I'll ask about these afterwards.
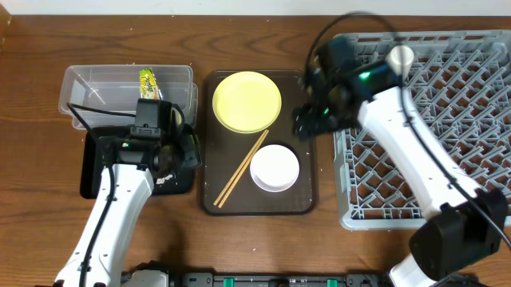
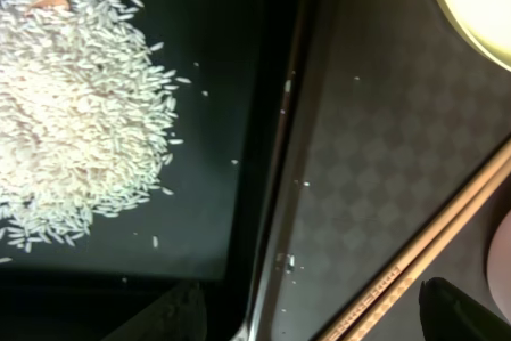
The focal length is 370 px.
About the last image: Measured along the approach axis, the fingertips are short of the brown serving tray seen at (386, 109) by 13 centimeters.
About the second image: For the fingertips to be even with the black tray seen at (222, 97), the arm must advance 11 centimeters.
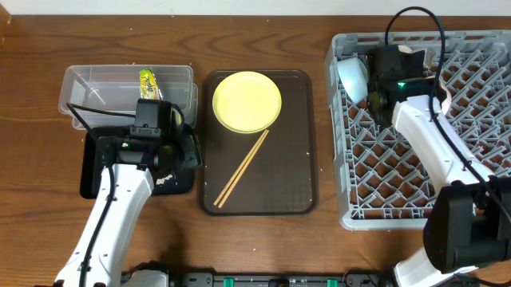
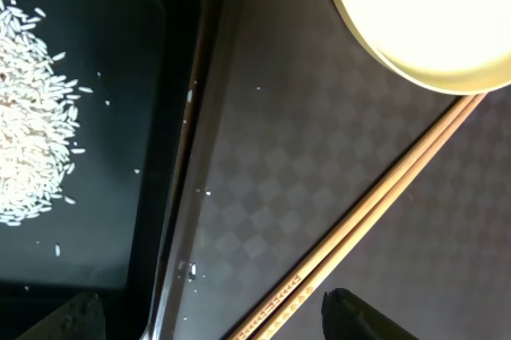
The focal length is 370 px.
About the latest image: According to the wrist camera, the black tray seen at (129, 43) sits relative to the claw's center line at 5 centimeters up.
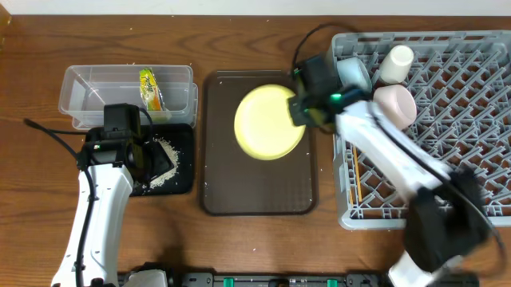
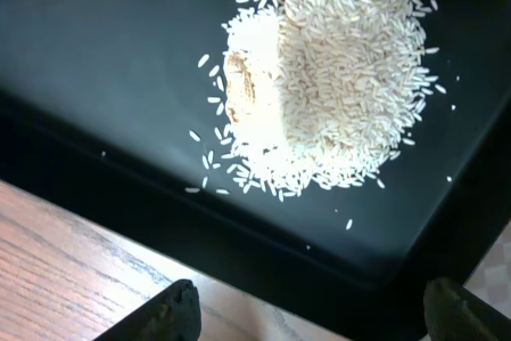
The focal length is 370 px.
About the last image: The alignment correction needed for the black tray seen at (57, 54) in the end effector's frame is 12 centimeters to the left and 4 centimeters up.
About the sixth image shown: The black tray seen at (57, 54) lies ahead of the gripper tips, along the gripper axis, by 11 centimeters.
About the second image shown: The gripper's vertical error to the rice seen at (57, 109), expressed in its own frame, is 2 centimeters up.
